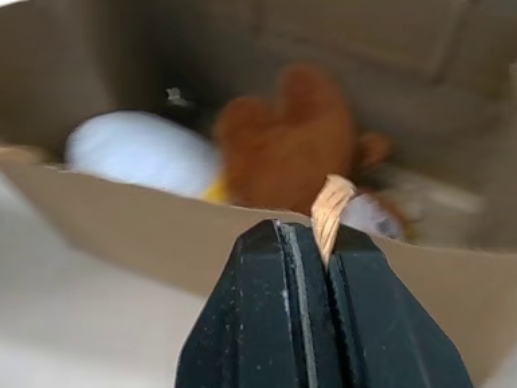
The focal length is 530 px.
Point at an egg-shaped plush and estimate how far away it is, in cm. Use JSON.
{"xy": [134, 152], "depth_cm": 24.0}
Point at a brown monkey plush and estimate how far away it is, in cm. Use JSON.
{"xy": [292, 144], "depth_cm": 24.4}
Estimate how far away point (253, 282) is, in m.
0.069
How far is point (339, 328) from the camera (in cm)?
6.4
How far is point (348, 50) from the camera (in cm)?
23.9
